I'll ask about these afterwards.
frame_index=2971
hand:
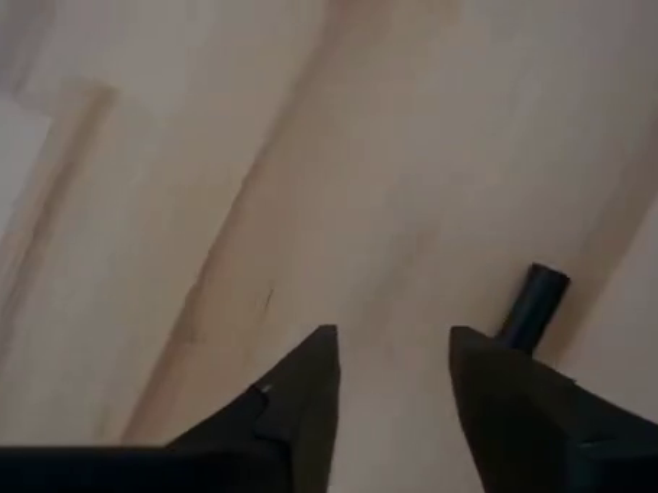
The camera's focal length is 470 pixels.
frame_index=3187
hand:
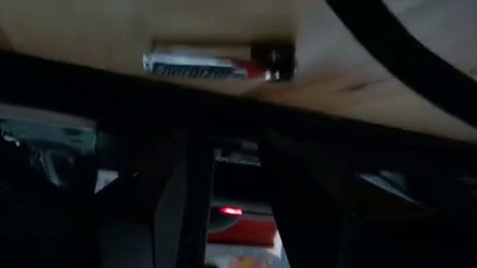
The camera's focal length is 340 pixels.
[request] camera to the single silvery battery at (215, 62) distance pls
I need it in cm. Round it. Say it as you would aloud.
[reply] Ten centimetres
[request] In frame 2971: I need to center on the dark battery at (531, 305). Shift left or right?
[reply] Right
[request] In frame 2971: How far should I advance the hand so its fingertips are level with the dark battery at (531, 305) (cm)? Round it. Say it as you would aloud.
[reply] Six centimetres
